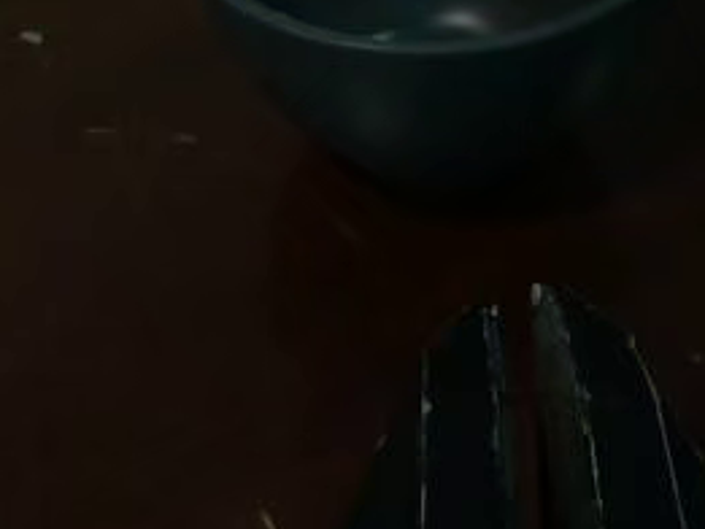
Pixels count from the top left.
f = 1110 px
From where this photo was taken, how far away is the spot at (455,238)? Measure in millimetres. Roughly 234 millimetres.
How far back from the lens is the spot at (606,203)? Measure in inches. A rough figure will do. It's 9 inches away.
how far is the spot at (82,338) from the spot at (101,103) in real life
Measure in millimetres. My estimate is 64 millimetres.
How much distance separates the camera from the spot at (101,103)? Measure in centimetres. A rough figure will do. 26 centimetres from the camera.
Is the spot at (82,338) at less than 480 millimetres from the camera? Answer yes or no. Yes
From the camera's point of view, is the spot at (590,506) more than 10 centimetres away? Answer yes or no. No
